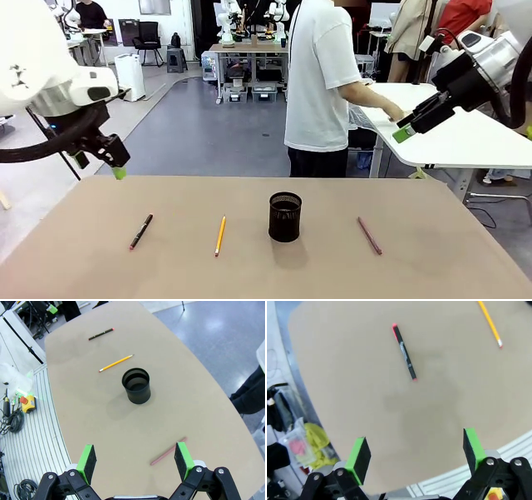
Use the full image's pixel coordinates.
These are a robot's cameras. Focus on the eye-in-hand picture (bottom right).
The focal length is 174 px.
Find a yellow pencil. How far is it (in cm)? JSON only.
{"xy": [486, 313], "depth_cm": 35.7}
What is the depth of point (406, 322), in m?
0.384
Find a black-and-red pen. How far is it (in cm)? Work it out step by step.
Position in the image: (403, 352)
Edge pixels: (393, 324), (415, 380)
Span in the image = √((415 - 393)² + (380 - 324)²) = 60 px
Physical span ≈ 13.8 cm
Depth = focal length · physical span / span in the image = 174 · 13.8 / 60 = 40.0 cm
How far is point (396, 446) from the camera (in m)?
0.418
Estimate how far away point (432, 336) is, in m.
0.382
